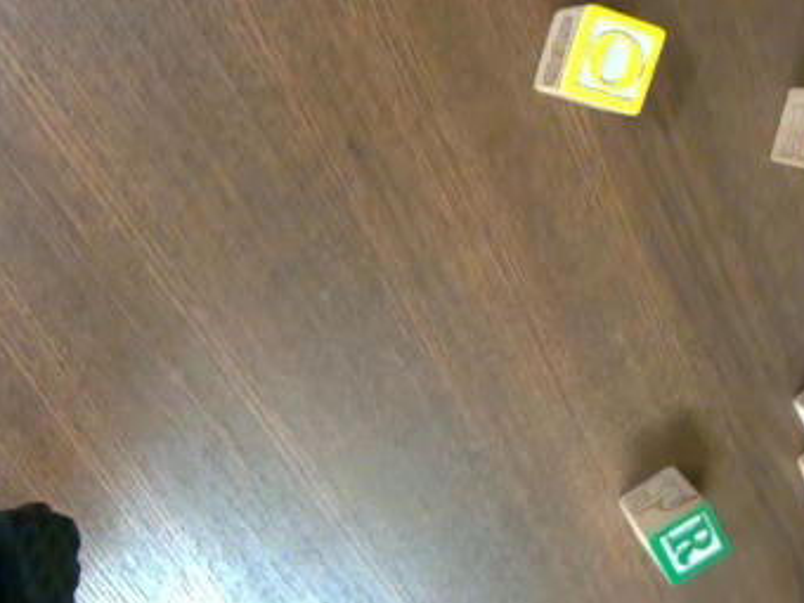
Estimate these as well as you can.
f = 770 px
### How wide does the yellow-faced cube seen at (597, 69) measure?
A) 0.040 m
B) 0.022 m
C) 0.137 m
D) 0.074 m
A) 0.040 m

